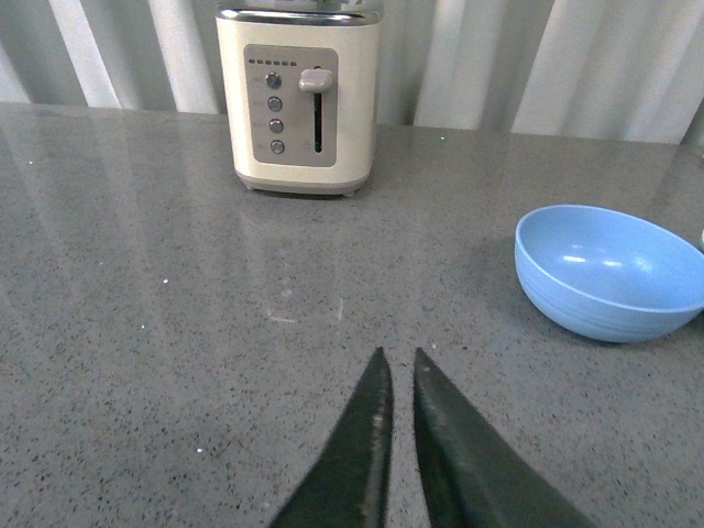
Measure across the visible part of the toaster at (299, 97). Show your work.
Actual size ≈ 14.3 cm
Edge pixels: (226, 97), (375, 97)
Apparent size = 375 - 226 = 149 px
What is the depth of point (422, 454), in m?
0.08
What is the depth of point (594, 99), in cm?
66.4
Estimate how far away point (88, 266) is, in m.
0.37
